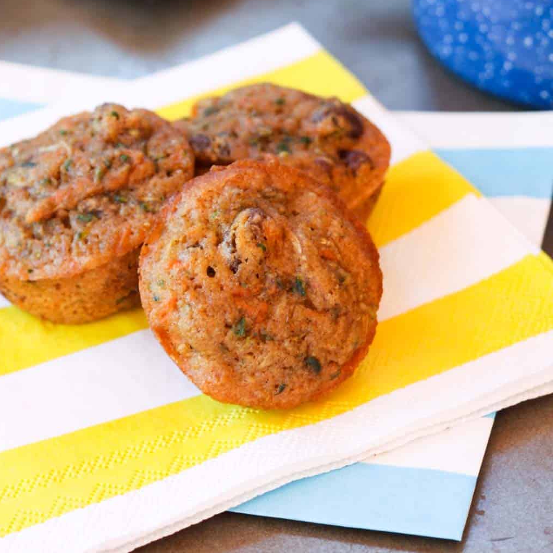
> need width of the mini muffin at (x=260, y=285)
4.5 centimetres.
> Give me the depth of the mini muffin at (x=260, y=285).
32.4 centimetres.
